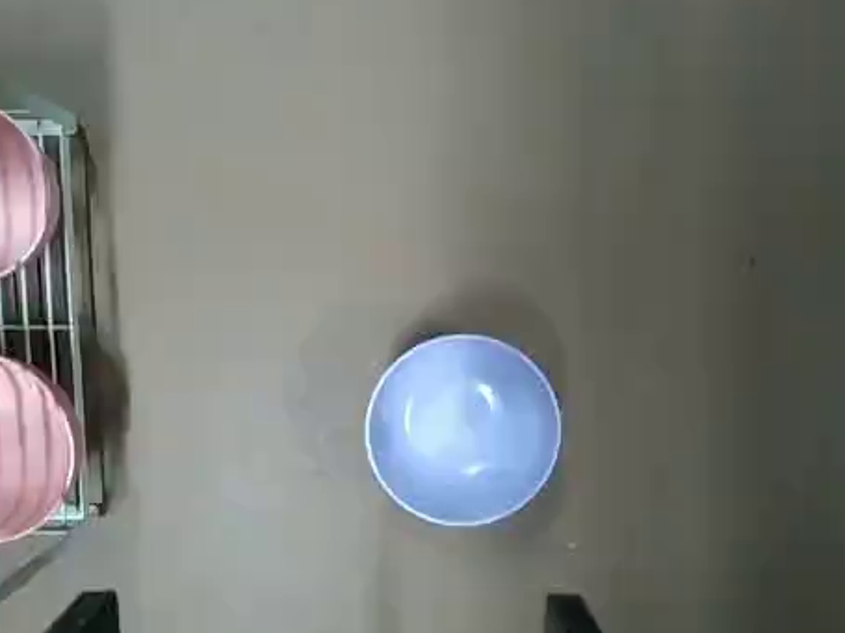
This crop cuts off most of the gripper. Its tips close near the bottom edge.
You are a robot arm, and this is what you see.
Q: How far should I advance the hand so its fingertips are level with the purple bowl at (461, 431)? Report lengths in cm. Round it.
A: Looking down the gripper's axis, the fingertips are behind the purple bowl at (461, 431) by 38 centimetres.
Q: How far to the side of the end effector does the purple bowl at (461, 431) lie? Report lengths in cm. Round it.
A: Seen from the wrist camera, the purple bowl at (461, 431) is offset from the fingertips by 7 centimetres to the right.
